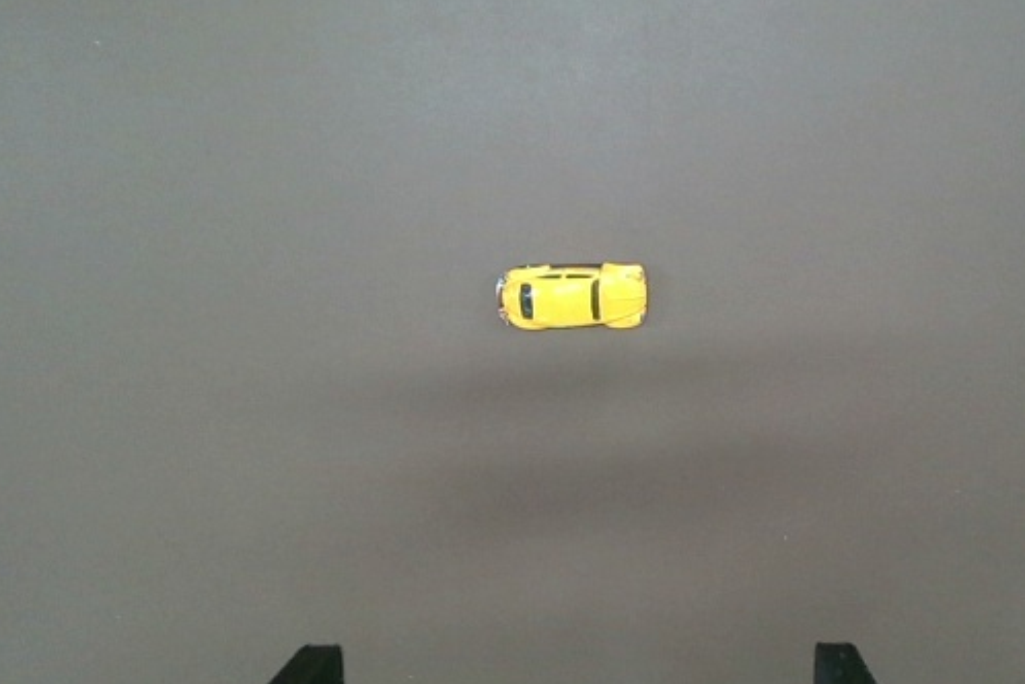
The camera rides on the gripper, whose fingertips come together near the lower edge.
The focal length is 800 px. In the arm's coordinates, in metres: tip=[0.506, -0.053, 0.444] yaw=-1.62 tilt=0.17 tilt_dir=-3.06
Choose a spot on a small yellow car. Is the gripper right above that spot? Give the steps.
Small yellow car: at (540, 295)
Where the gripper would land: (603, 290)
Offset right in the image ≈ -0.045 m
Offset up in the image ≈ -0.002 m
Image right, in the arm's axes = (cos(yaw), sin(yaw)) = (cos(-1.62), sin(-1.62)) = (-0.049, -0.999)
Image up, in the arm's axes = (-sin(yaw), cos(yaw)) = (0.999, -0.049)
Move = offset right × image right + offset up × image up = -0.045 × (-0.049, -0.999) + (-0.002) × (0.999, -0.049) = (0.000, 0.045) m
Goal = tip + move = (0.506, -0.053) + (0.000, 0.045) = (0.506, -0.008) m
Distance to move = √(0.000² + 0.045²) = 0.045 m
Lined up (within 0.02 m)? 0.045 ≥ 0.02, so no
